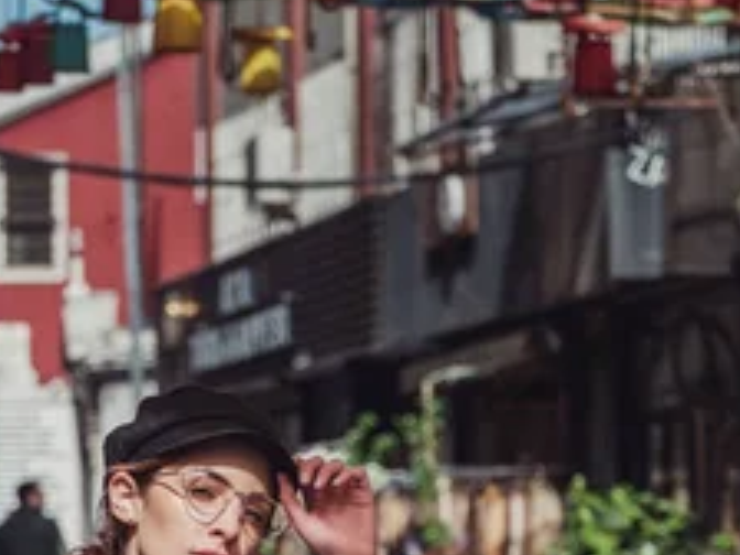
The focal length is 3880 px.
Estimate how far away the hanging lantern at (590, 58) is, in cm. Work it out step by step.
Endpoints: (591, 15), (593, 102)
Actual span ~ 36.8 cm
Span in pixels = sqrt((593 - 591)**2 + (102 - 15)**2) = 87 px
Depth = focal length * actual span / span in pixels = 3880 * 36.8 / 87 = 1641.2 cm
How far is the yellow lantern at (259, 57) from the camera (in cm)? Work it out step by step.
Endpoints: (262, 26), (262, 99)
Actual span ~ 32.9 cm
Span in pixels = 99 - 26 = 73 px
Depth = focal length * actual span / span in pixels = 3880 * 32.9 / 73 = 1748.7 cm
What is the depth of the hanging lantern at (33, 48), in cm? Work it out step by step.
Endpoints: (35, 19), (40, 86)
Actual span ~ 29.4 cm
Span in pixels = sqrt((40 - 35)**2 + (86 - 19)**2) = 67 px
Depth = focal length * actual span / span in pixels = 3880 * 29.4 / 67 = 1702.6 cm
